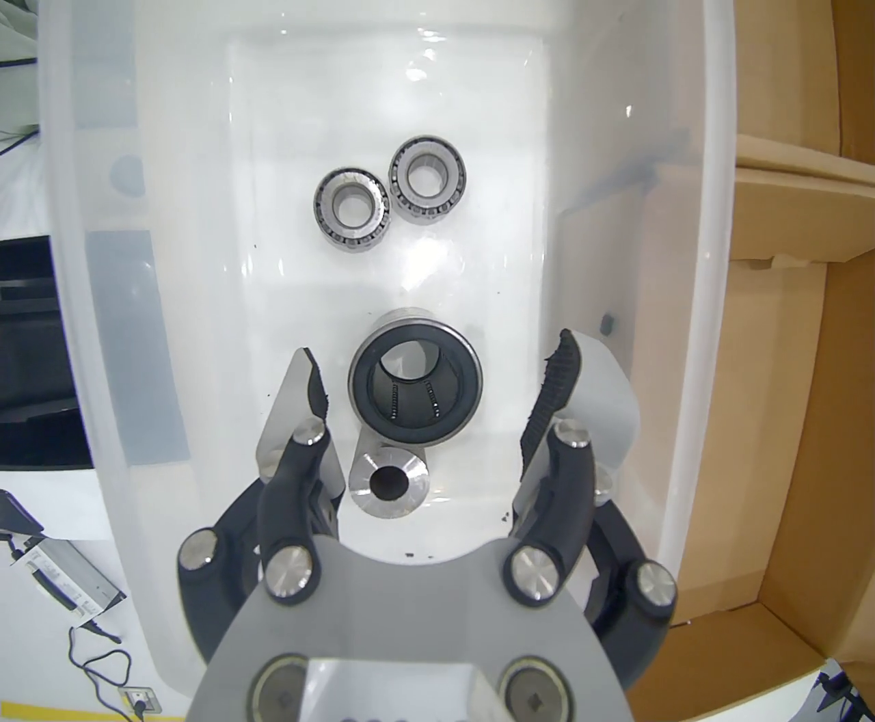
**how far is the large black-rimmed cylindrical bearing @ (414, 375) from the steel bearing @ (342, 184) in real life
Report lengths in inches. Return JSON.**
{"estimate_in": 4.2}

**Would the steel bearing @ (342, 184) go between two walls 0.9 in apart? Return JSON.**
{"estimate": false}

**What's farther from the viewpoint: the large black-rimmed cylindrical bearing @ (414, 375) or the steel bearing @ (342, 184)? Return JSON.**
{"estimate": "large black-rimmed cylindrical bearing"}

